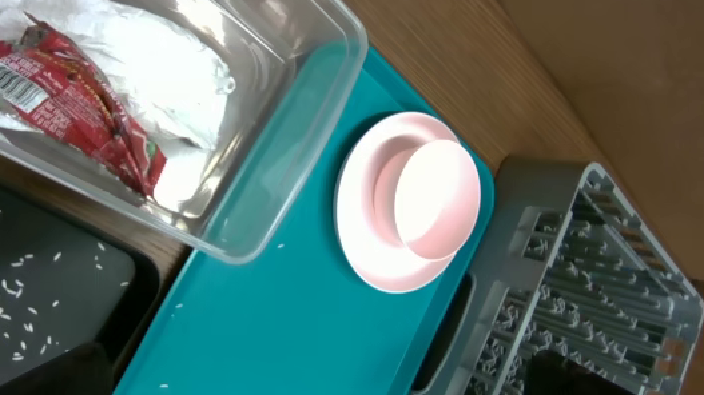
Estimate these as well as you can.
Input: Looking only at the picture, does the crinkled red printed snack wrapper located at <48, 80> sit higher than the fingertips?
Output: Yes.
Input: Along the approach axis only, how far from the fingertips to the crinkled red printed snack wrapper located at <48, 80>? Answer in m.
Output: 0.183 m.
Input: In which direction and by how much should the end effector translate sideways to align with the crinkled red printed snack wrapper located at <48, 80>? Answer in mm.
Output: Left 155 mm.
